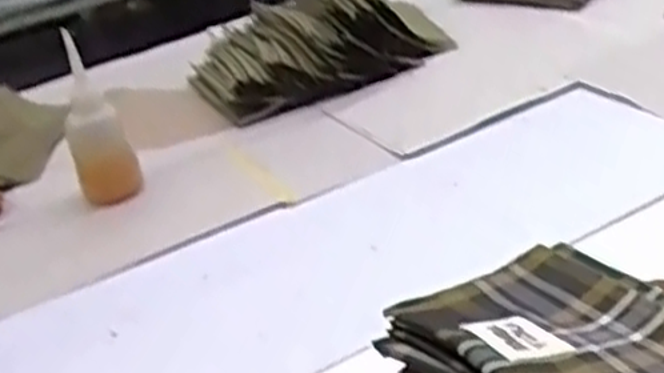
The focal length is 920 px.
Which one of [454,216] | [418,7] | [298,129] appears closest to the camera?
[454,216]

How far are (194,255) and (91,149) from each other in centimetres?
16.2

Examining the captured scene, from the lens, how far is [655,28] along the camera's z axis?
3.600ft

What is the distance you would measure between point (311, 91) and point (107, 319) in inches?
14.84

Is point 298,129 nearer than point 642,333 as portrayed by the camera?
No

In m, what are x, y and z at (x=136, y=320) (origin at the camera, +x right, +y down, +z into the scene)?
(-0.165, 0.114, 0.788)

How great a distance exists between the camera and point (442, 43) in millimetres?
1152

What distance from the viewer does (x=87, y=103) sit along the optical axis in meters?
0.889

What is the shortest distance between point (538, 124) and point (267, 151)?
0.941ft

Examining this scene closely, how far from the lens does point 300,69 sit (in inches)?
41.04

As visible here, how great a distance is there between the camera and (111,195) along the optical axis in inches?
37.20

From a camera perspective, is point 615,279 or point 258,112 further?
point 258,112

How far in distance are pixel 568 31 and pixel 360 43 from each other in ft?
0.884

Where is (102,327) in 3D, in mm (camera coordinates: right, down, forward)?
(-194, 119, 786)

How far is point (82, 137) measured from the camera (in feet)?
2.939

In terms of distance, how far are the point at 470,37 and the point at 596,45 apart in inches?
6.33

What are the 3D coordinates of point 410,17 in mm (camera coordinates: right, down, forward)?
(99, -214, 1161)

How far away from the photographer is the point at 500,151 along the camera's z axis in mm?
919

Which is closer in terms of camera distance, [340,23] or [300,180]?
[300,180]

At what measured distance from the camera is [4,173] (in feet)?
3.482

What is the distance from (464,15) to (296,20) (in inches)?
9.65

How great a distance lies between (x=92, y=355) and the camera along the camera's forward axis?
0.751 m

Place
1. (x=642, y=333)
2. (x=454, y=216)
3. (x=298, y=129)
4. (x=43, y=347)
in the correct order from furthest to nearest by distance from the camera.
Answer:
(x=298, y=129), (x=454, y=216), (x=43, y=347), (x=642, y=333)
